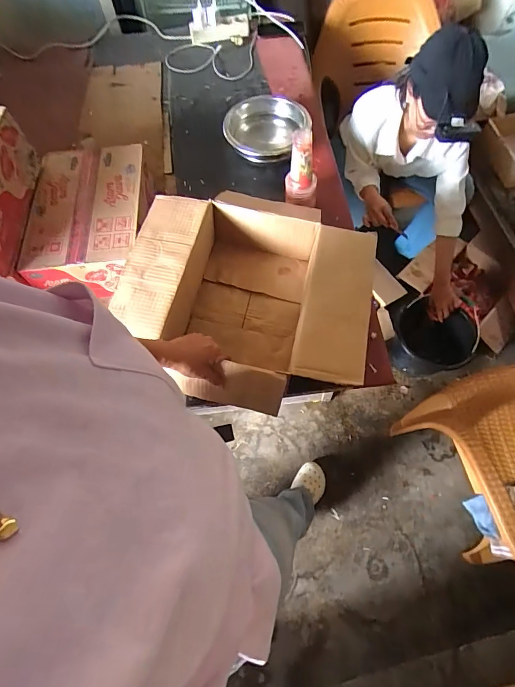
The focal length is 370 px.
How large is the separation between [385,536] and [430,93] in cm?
132.9

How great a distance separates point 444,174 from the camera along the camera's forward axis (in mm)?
1127

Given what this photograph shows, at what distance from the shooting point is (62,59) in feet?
3.653

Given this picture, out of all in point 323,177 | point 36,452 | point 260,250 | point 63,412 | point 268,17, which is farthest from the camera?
point 268,17

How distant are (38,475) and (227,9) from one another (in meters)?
1.595

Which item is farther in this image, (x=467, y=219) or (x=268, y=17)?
(x=467, y=219)

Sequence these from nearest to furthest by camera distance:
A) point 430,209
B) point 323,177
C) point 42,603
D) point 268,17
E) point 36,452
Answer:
point 42,603 → point 36,452 → point 323,177 → point 268,17 → point 430,209

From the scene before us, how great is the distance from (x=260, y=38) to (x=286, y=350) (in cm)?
113.4

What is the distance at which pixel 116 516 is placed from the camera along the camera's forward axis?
0.688ft

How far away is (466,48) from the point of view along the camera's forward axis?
0.882 meters

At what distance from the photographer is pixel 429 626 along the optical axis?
114.2 centimetres

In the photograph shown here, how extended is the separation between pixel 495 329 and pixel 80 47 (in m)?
1.713

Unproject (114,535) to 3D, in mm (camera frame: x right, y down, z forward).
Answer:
(-78, 104, 204)

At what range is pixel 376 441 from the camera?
137.1 cm

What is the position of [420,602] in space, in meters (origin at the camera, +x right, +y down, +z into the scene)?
(0.510, 0.811, 1.172)

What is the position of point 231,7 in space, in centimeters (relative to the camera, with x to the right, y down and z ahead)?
(-8.7, -112.8, 125.7)

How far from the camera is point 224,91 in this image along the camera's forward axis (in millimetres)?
1114

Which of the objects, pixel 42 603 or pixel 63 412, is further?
pixel 63 412

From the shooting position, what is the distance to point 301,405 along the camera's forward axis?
141.1 centimetres

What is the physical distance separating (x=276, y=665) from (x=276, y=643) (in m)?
0.053

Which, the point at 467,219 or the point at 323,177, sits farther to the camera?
the point at 467,219

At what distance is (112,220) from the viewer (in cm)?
77.4

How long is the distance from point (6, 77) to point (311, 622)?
6.462ft
